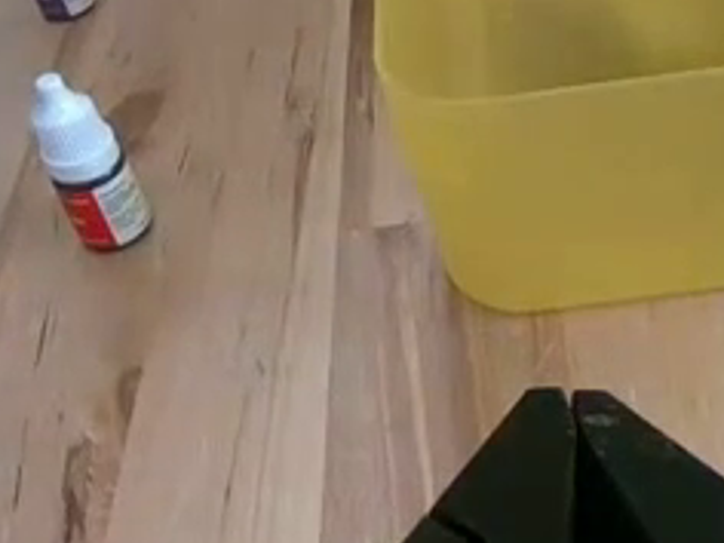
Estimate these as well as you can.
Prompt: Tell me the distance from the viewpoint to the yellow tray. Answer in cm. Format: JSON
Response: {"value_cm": 19.1}

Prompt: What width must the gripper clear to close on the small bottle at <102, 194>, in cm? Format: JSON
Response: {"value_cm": 1.8}

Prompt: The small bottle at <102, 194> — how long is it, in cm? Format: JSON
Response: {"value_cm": 4.7}

